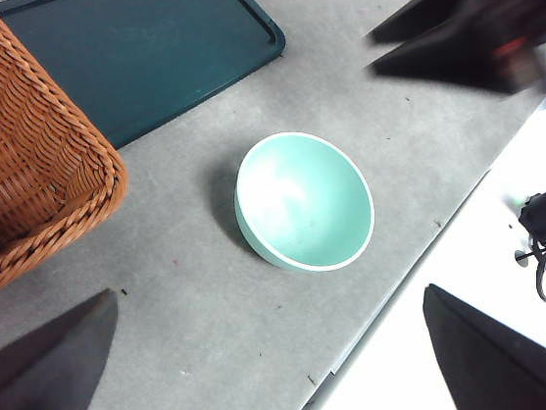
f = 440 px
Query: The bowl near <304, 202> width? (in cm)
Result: 11.9 centimeters.
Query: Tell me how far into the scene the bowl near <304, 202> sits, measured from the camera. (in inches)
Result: 16.6 inches.
